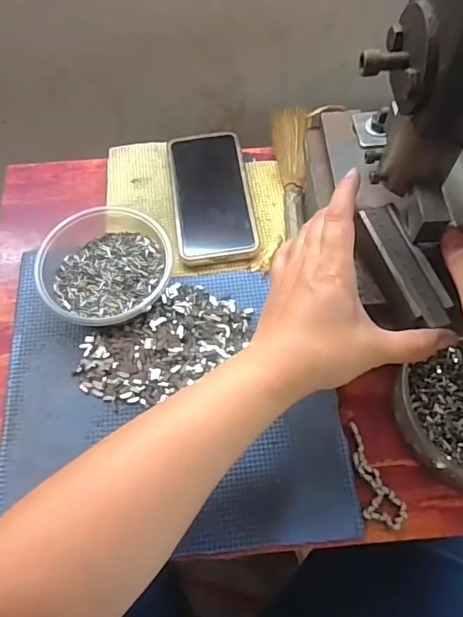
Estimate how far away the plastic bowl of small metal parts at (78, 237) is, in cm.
42.4
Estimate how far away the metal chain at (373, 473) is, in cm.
37.4
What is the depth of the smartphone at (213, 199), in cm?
48.4
